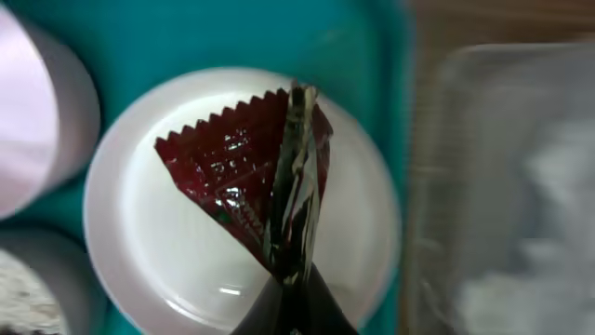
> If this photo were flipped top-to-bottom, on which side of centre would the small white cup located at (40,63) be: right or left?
left
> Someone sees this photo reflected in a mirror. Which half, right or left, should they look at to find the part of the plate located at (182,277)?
right
